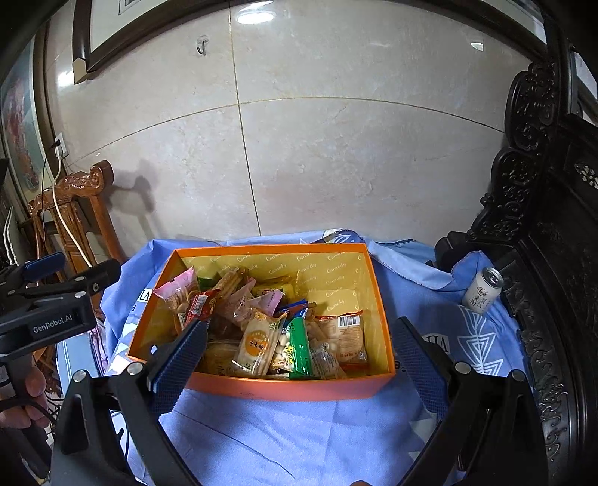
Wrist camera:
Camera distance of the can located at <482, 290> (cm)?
It's about 32 cm away.
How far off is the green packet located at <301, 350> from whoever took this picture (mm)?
Roughly 255 mm from the viewpoint.
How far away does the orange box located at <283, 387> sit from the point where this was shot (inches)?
Roughly 9 in.
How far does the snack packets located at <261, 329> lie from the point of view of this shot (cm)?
About 28 cm.
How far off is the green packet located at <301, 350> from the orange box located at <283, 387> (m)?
Close to 0.05 m.
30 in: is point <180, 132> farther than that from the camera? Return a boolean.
false
